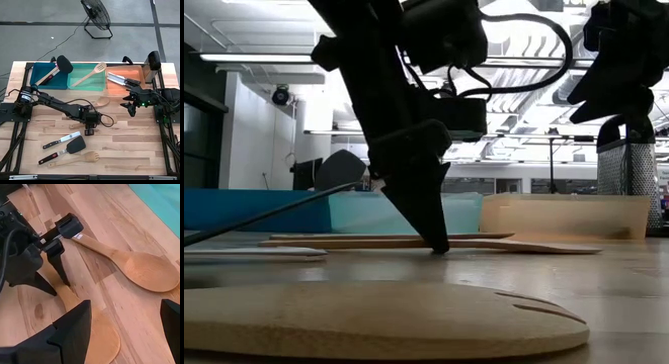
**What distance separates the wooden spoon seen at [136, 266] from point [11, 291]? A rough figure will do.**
0.25 m

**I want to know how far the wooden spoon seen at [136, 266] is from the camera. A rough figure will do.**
0.29 m

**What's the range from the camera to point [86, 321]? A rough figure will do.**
0.09 m

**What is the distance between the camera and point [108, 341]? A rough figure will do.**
0.26 m

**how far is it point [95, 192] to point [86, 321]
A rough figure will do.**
0.43 m

